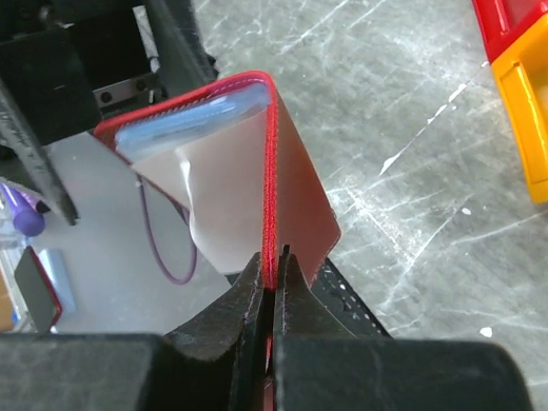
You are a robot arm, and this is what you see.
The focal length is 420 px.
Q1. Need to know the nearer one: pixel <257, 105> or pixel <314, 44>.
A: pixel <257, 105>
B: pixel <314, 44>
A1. A

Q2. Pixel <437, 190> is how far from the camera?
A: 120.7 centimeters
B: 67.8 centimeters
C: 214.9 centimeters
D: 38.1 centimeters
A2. D

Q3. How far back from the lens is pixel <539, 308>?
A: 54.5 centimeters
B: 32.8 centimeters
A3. B

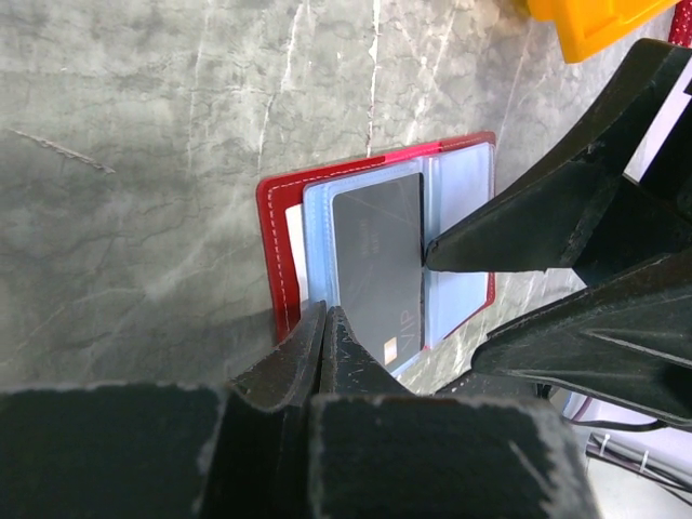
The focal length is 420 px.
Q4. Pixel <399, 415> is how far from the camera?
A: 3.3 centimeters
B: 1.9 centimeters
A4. A

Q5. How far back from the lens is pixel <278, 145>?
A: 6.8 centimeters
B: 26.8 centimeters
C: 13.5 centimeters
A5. C

